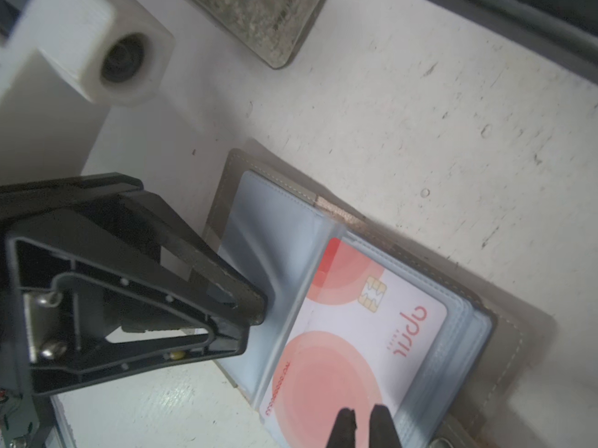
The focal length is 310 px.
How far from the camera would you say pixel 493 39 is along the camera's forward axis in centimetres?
10.3

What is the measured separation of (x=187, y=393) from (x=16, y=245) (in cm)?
11.7

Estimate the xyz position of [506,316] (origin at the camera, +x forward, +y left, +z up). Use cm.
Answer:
(9.1, -6.9, -2.9)

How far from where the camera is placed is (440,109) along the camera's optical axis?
0.369 feet

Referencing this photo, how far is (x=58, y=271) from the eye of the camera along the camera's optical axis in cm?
12.6

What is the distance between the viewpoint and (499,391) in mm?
88

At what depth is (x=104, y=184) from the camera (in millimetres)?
164

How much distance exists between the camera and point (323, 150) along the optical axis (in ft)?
0.473

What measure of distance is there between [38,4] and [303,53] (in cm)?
9.4

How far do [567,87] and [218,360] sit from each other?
0.630ft

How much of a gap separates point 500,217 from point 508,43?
0.186 ft

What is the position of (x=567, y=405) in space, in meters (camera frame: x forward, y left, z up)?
(0.078, -0.082, -0.052)

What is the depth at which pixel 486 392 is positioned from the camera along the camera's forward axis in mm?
91

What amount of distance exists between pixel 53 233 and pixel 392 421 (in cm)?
12.7

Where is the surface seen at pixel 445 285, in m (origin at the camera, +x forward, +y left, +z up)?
(0.100, -0.052, -0.020)

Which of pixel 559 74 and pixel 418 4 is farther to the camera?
pixel 418 4

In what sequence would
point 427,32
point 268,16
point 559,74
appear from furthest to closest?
point 268,16 > point 427,32 > point 559,74

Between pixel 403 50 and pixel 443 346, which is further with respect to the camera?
pixel 403 50

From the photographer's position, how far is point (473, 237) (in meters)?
0.100

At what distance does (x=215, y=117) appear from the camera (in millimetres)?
195

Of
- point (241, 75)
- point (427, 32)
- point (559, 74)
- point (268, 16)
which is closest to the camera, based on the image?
point (559, 74)

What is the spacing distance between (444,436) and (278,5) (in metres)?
0.174
